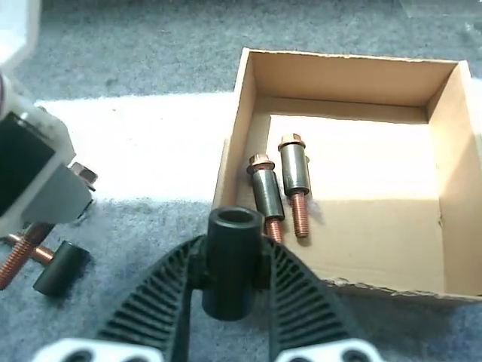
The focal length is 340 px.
[request] Estimate the actual length of the black sleeve located at (230, 283).
[reply] Around 39 mm.
[request] Give your best guess for how wide the black sleeve located at (230, 283) is.
[reply] Around 18 mm.
[request] I want to know how far the cardboard box is from the camera.
[reply] Around 231 mm.
[request] Which is further into the scene, the loose sleeve located at (61, 268) or the black sleeve located at (230, 283)?
[reply] The loose sleeve.
[request] How long would a straight line from the cardboard box located at (241, 112) to the loose sleeve located at (61, 268) be?
[reply] Around 154 mm.
